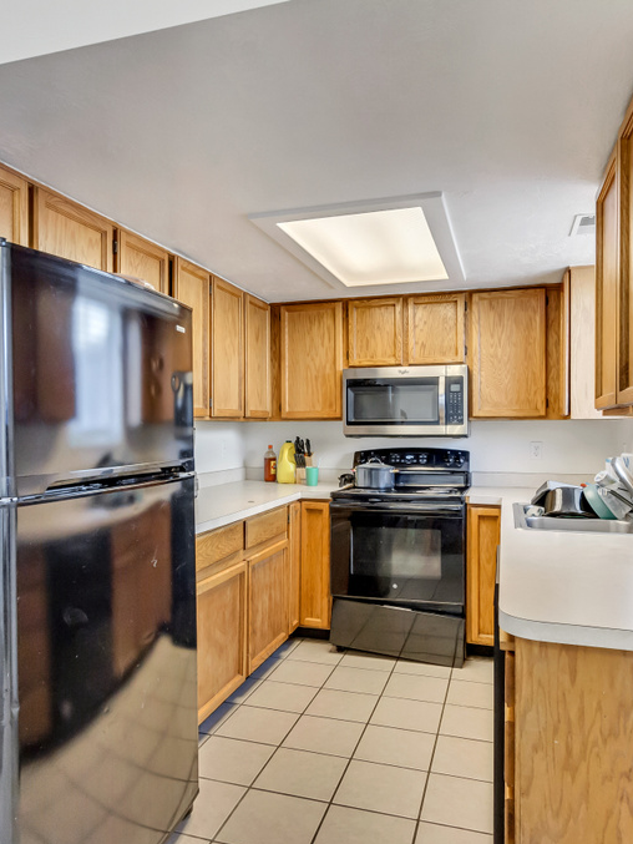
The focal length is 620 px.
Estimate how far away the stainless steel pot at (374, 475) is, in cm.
359.2
